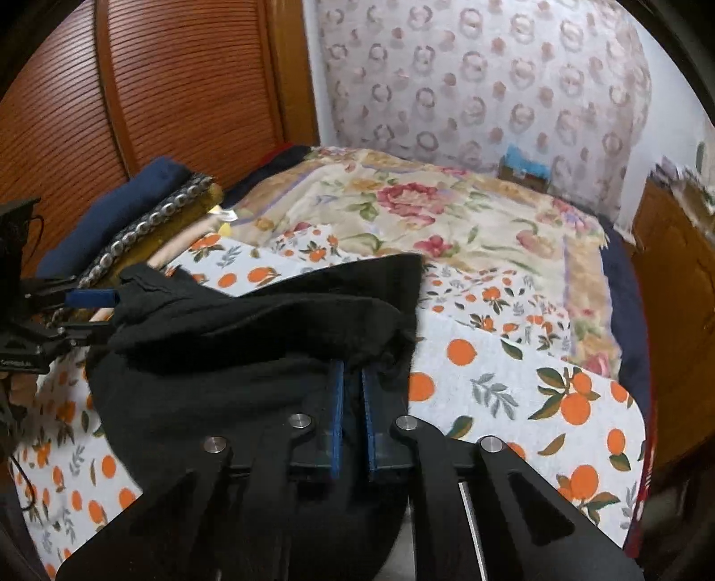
> Give the 3D distance separating the spot at (252, 124) and the spot at (158, 206). (Unit: cm)
Approximately 93.1 centimetres.
> So how far away from us is the spot at (292, 376) in this picture, in cm?
Approximately 13.9 centimetres.
> Estimate the distance from the camera to the spot at (333, 103). (Unit: cm)
Approximately 174.1 centimetres.
> i need the depth for the spot at (446, 184)
(Unit: cm)
Approximately 96.8 centimetres.
